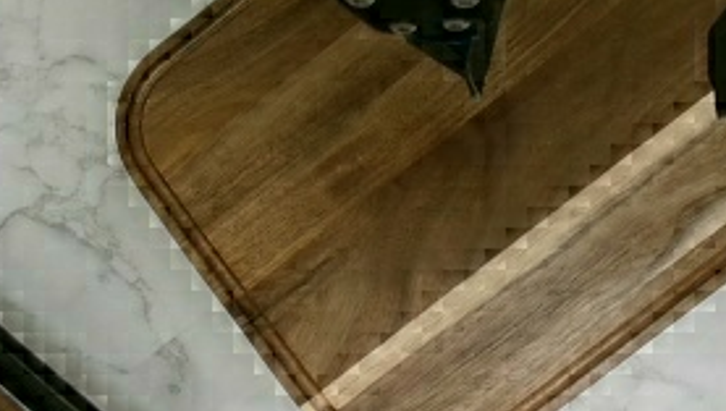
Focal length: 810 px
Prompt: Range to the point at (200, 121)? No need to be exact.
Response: Estimated at 50 centimetres.

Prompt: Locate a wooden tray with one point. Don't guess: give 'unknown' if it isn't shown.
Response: (494, 236)

